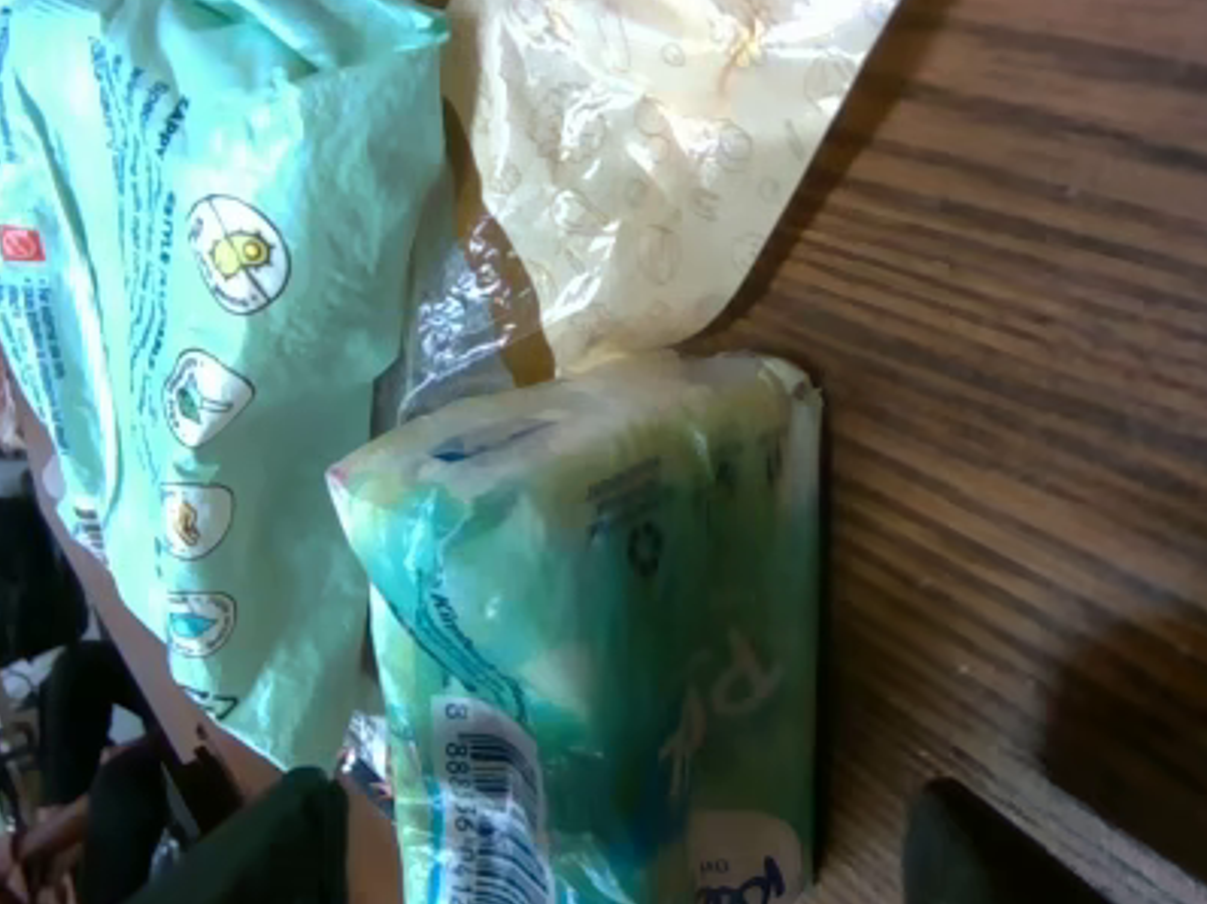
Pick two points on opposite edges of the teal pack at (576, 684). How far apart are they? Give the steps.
Actual size ≈ 4.9 cm
Edge pixels: (383, 684), (814, 684)
Size in the image = 814 − 383 = 431 px
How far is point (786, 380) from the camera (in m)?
0.108
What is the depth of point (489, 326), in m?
0.117
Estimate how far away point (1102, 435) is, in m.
0.087
